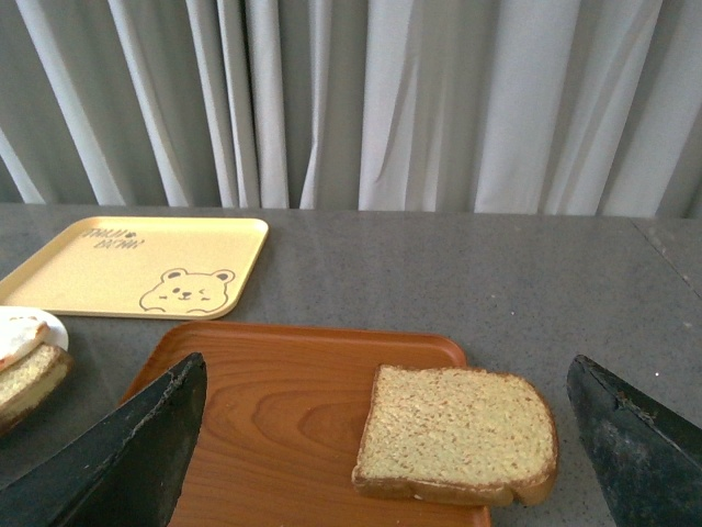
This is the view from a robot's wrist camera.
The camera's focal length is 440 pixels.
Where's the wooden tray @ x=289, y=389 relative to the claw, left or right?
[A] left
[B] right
[A]
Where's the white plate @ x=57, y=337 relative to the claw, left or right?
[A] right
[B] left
[B]
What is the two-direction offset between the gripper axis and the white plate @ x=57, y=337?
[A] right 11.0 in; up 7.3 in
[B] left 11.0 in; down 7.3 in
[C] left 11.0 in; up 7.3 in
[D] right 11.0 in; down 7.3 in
[B]
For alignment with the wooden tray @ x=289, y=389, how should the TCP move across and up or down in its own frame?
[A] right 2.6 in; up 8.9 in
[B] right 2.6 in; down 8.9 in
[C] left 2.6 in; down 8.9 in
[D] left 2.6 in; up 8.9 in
[C]
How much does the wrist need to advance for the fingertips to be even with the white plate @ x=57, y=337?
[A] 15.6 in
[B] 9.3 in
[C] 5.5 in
[B]
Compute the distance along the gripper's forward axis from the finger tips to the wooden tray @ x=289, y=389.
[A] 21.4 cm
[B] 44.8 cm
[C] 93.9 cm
[A]
